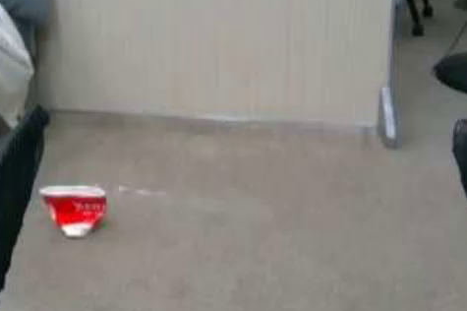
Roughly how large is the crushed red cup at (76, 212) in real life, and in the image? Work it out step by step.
True span ≈ 13.2 cm
Edge pixels: (49, 212), (105, 212)
Span in pixels = 105 − 49 = 56 px
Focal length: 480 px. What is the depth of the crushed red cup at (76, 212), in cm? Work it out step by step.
Distance from the camera = focal length × true span / span in pixels = 480 × 13.2 / 56 = 113.1 cm
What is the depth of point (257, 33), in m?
1.52
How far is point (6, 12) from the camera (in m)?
1.49
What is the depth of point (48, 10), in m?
1.59
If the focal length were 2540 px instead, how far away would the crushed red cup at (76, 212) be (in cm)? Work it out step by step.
Distance from the camera = focal length × true span / span in pixels = 2540 × 13.2 / 56 = 598.7 cm
